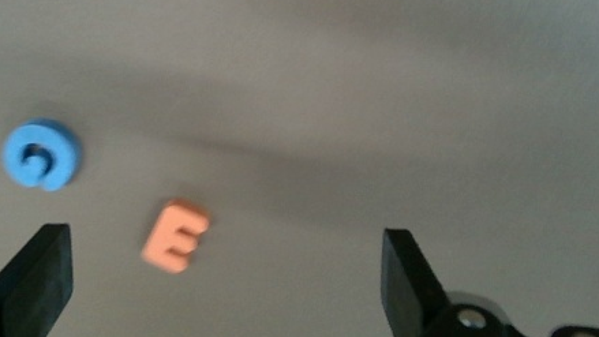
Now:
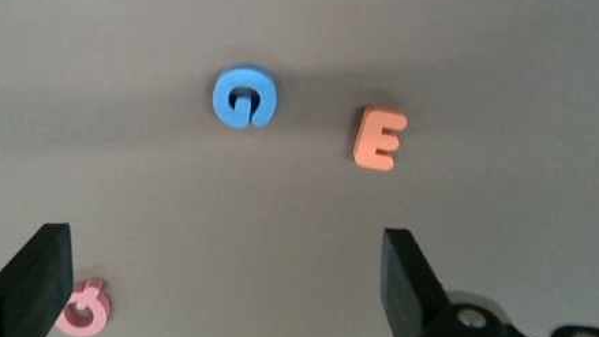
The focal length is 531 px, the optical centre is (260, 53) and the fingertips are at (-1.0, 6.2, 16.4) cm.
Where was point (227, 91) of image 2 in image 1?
[20, 144]
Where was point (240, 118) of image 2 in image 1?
[30, 176]
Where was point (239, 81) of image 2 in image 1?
[36, 137]
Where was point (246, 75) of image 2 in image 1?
[45, 133]
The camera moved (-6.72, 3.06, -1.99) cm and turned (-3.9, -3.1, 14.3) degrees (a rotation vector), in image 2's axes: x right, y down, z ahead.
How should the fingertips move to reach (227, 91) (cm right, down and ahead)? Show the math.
Match in image 1: (20, 144)
Lens distortion: small
Without the rotation = (20, 144) rotated by (3.9, 3.1, -14.3) degrees = (81, 157)
Shift in x = 81 - 227 = -146 px
Pixels from centre = 81 - 260 = -179 px
Depth = (focal length · move right - pixels from centre · move ahead) / shift = (531 · (-6.72) - (-179) · (-1.99)) / (-146) = (-3568.32 - 356.21) / (-146) = -3924.53 / (-146) = 26.9 cm
Right of the camera = (x - centre x) · depth / focal length = (227 - 260) · 26.9 / 531 = -1.7 cm
Down from the camera = (y - centre y) · depth / focal length = (91 - 53) · 26.9 / 531 = 1.9 cm
From the fingertips = (right, down, depth) - fingertips = (-1.7, 1.9, 26.9) - (-1.0, 6.2, 16.4) = (-0.7, -4.3, 10.5) cm
Would the fingertips close on that exact spot? no
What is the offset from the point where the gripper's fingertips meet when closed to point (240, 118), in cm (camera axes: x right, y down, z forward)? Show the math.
Match in image 1: (30, 176)
Lens distortion: small
Without the rotation = (30, 176) rotated by (3.9, 3.1, -14.3) degrees = (98, 184)
Shift in x = 98 - 240 = -142 px
Pixels from centre = 98 - 260 = -162 px
Depth = (focal length · move right - pixels from centre · move ahead) / shift = (531 · (-6.72) - (-162) · (-1.99)) / (-142) = (-3568.32 - 322.38) / (-142) = -3890.7 / (-142) = 27.4 cm
Right of the camera = (x - centre x) · depth / focal length = (240 - 260) · 27.4 / 531 = -1.0 cm
Down from the camera = (y - centre y) · depth / focal length = (118 - 53) · 27.4 / 531 = 3.4 cm
From the fingertips = (right, down, depth) - fingertips = (-1.0, 3.4, 27.4) - (-1.0, 6.2, 16.4) = (0.0, -2.8, 11.0) cm
Would the fingertips close on that exact spot? no
